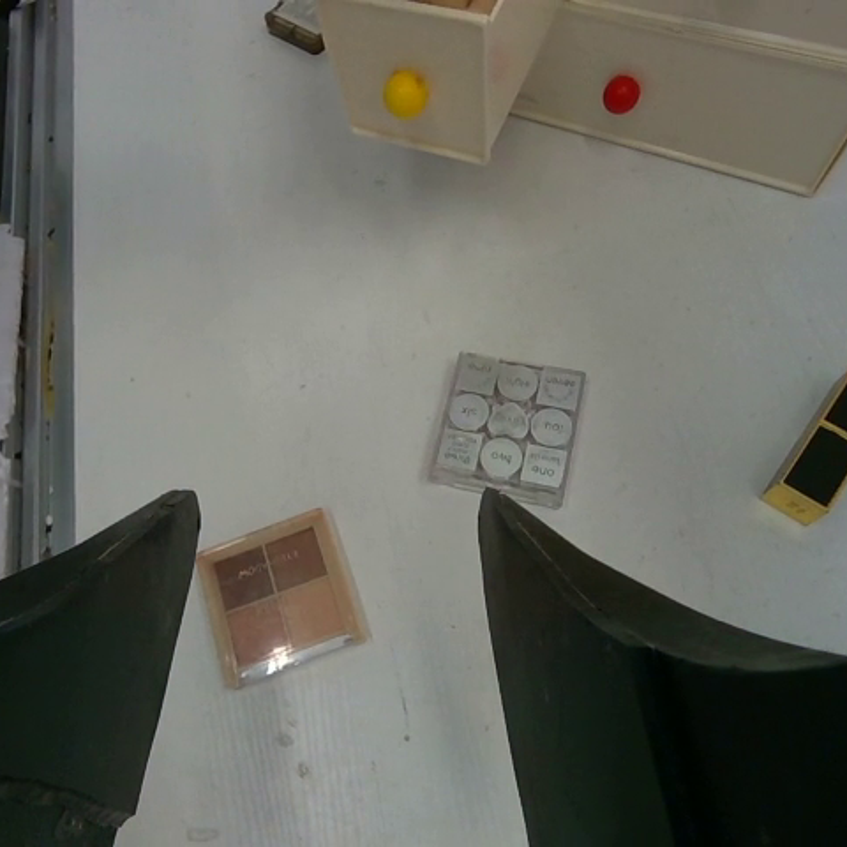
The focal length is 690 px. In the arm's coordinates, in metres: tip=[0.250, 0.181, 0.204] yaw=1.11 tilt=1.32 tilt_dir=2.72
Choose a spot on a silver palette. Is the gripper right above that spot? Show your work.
Silver palette: pixel (505, 429)
Where the gripper would land: (404, 640)
Gap right in the picture ≈ 0.053 m
Gap up in the picture ≈ 0.099 m
Picture right, in the arm's axes = (cos(yaw), sin(yaw)) = (cos(1.11), sin(1.11)) = (0.445, 0.896)
Picture up, in the arm's axes = (-sin(yaw), cos(yaw)) = (-0.896, 0.445)
Move = gap right × picture right + gap up × picture up = 0.053 × (0.445, 0.896) + 0.099 × (-0.896, 0.445) = (-0.065, 0.092) m
New position = tip + move = (0.250, 0.181) + (-0.065, 0.092) = (0.185, 0.273) m
Distance to move = √((-0.065)² + 0.092²) = 0.113 m
Lined up (within 0.02 m)? 0.113 ≥ 0.02, so no
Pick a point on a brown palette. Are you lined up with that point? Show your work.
Brown palette: pixel (281, 592)
Where the gripper would land: (404, 640)
Gap right in the picture ≈ -0.058 m
Gap up in the picture ≈ 0.023 m
Picture right, in the arm's axes = (cos(yaw), sin(yaw)) = (cos(1.11), sin(1.11)) = (0.445, 0.896)
Picture up, in the arm's axes = (-sin(yaw), cos(yaw)) = (-0.896, 0.445)
Move = gap right × picture right + gap up × picture up = -0.058 × (0.445, 0.896) + 0.023 × (-0.896, 0.445) = (-0.046, -0.042) m
New position = tip + move = (0.250, 0.181) + (-0.046, -0.042) = (0.204, 0.139) m
Distance to move = √((-0.046)² + (-0.042)²) = 0.062 m
Lined up (within 0.02 m)? 0.062 ≥ 0.02, so no
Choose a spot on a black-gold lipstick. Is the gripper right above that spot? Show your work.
Black-gold lipstick: pixel (833, 442)
Where the gripper would land: (404, 640)
Gap right in the picture ≈ 0.193 m
Gap up in the picture ≈ 0.078 m
Picture right, in the arm's axes = (cos(yaw), sin(yaw)) = (cos(1.11), sin(1.11)) = (0.445, 0.896)
Picture up, in the arm's axes = (-sin(yaw), cos(yaw)) = (-0.896, 0.445)
Move = gap right × picture right + gap up × picture up = 0.193 × (0.445, 0.896) + 0.078 × (-0.896, 0.445) = (0.016, 0.208) m
New position = tip + move = (0.250, 0.181) + (0.016, 0.208) = (0.266, 0.389) m
Distance to move = √(0.016² + 0.208²) = 0.209 m
Lined up (within 0.02 m)? 0.209 ≥ 0.02, so no
